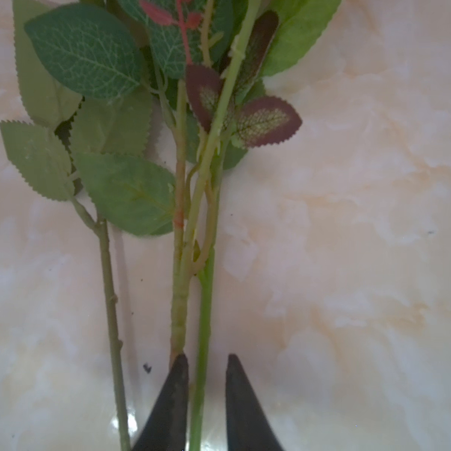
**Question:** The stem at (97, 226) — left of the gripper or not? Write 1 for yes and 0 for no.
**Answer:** 1

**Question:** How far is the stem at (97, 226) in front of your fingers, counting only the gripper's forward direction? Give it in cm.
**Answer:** ~4.3 cm.

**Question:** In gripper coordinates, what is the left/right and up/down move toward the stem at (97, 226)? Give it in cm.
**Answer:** Left: 4.8 cm; up: 3.5 cm.

